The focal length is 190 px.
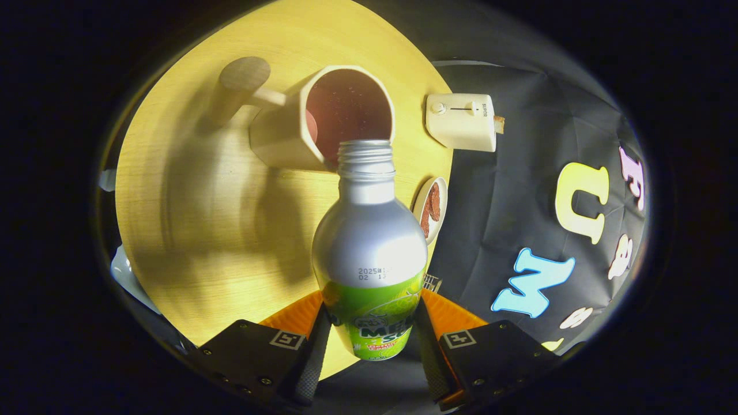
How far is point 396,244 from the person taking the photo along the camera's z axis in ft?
0.27

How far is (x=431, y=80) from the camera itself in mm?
435

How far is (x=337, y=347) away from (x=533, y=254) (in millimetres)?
739

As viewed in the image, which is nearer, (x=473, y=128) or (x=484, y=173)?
(x=473, y=128)

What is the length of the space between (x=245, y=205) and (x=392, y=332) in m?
0.21

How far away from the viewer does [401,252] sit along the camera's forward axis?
0.08m

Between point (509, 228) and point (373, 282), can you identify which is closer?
point (373, 282)

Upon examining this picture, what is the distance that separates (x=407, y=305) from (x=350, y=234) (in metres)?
0.06

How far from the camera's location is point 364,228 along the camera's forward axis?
0.08 metres

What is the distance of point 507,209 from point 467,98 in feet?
1.52

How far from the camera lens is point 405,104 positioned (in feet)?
1.20

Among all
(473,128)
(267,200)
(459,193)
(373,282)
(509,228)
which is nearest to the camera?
(373,282)

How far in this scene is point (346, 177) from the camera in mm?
86

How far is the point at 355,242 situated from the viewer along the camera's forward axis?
81 mm

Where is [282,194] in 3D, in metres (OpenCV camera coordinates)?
(-0.117, -0.030, 0.220)

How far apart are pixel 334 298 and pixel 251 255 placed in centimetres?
17.5

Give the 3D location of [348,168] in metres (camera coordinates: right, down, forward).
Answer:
(-0.012, -0.025, 0.084)

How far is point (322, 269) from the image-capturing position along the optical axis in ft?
0.29

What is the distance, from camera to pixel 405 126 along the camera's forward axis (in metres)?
0.38

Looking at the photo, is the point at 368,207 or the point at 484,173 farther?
the point at 484,173

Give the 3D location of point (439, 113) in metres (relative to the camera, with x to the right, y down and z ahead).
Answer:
(0.168, -0.302, 0.404)

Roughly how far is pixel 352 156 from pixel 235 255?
212 mm

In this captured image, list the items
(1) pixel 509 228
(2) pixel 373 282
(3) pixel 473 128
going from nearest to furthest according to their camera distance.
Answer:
(2) pixel 373 282 < (3) pixel 473 128 < (1) pixel 509 228
